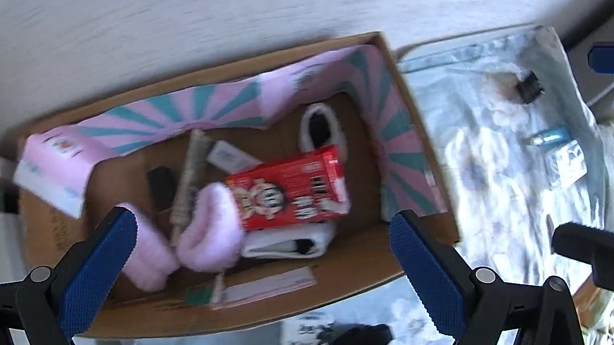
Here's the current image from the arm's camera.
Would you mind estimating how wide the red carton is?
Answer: 5.6 centimetres.
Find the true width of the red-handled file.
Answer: No red-handled file in view.
